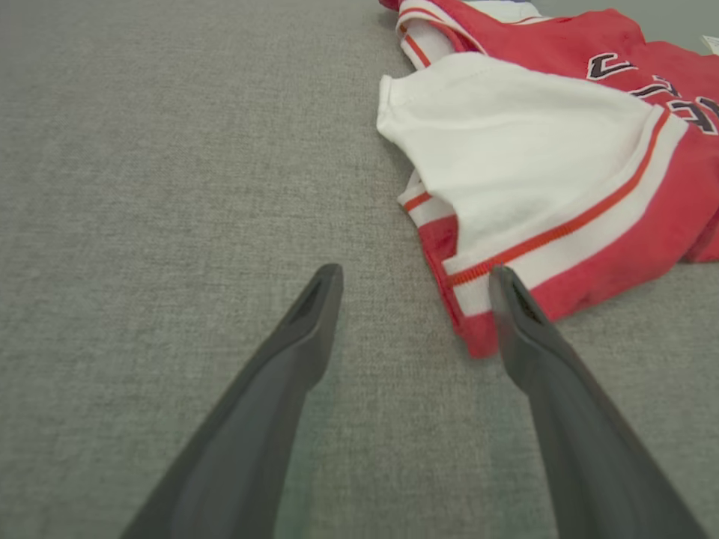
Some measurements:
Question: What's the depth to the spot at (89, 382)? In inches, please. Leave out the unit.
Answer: 4.2

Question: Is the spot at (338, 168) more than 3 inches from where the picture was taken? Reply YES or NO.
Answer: YES.

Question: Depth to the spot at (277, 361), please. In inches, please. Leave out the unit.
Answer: 3.0

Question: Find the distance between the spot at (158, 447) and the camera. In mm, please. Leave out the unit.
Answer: 99

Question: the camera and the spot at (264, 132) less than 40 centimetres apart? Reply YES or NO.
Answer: YES.

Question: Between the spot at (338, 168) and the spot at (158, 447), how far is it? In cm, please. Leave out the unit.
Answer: 11.2

